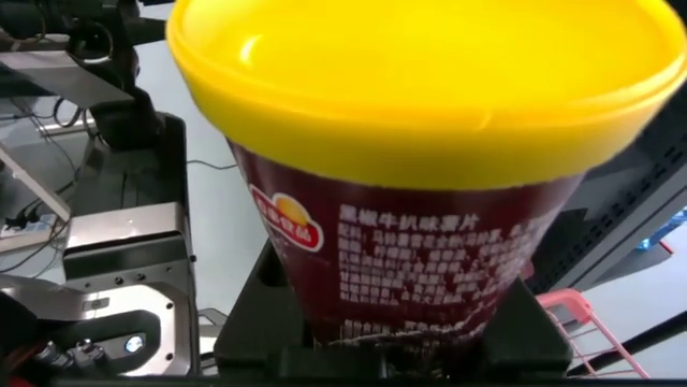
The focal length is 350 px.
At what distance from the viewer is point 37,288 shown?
0.352m

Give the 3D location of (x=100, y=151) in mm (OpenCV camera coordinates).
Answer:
(-363, -62, 523)

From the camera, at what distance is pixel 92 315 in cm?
38.0

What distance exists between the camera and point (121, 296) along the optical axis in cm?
40.3

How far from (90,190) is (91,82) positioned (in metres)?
0.147

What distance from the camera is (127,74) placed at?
448 millimetres

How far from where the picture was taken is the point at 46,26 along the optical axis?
1.326 feet

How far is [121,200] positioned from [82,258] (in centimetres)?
8.7

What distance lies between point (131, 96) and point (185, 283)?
25.9cm

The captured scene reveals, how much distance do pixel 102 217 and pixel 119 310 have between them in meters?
0.131

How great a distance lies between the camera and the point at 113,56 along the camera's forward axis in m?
0.424

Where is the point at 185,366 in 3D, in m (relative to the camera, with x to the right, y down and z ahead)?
(-0.166, 0.184, 0.369)

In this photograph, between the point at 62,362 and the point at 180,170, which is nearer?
the point at 62,362

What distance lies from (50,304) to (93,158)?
0.790ft

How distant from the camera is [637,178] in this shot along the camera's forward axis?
45.9 cm

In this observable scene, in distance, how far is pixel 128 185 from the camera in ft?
1.596

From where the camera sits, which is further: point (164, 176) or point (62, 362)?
point (164, 176)

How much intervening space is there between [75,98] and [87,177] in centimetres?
11.2

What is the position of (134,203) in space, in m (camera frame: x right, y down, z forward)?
(-0.278, 0.015, 0.469)

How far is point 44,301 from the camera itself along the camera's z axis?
34.9 cm
